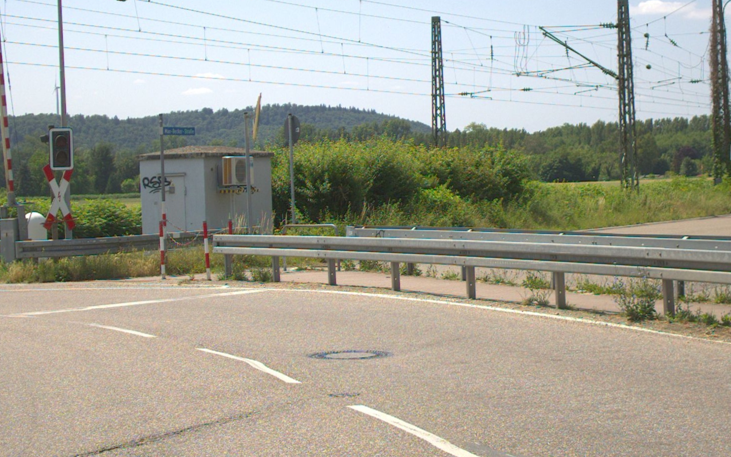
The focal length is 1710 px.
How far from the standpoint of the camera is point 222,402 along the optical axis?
12214 millimetres

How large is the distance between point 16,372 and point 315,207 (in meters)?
26.1

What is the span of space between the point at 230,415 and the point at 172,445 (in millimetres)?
1222

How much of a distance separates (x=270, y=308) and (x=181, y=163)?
16.6 m

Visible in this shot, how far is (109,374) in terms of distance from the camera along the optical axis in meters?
14.3

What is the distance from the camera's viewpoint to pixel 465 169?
4622cm

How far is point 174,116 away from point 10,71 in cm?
347

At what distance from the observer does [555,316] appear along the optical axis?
18408 millimetres

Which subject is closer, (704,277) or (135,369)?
(135,369)

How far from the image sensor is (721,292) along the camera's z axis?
19.3 meters

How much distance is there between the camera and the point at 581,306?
19.0 meters

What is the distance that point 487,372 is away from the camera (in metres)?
13.9

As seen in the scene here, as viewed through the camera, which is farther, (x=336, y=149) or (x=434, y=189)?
(x=434, y=189)

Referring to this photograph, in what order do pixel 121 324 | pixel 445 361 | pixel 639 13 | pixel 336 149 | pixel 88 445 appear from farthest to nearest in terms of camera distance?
pixel 639 13 > pixel 336 149 > pixel 121 324 > pixel 445 361 > pixel 88 445

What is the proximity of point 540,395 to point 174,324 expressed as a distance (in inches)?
299

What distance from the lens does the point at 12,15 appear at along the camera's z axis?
32458 mm

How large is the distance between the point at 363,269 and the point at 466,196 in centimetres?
1559

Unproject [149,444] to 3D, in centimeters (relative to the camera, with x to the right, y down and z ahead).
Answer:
(-131, 130, 1038)

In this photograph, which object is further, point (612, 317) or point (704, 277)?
point (612, 317)

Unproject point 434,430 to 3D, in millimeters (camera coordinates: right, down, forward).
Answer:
(430, 1247, 10644)

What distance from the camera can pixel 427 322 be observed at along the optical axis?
718 inches

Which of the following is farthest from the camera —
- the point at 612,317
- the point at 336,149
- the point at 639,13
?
the point at 639,13

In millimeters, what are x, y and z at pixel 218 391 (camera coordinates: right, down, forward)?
(-1101, 1205, 12786)
